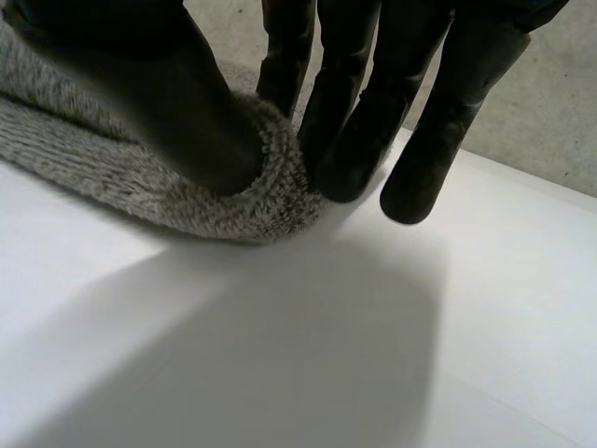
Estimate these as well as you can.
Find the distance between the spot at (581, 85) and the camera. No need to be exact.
50cm.
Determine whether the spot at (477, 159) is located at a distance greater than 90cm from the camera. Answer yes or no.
No.
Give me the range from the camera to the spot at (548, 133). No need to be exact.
53cm.
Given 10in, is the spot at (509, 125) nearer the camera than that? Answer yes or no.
No.
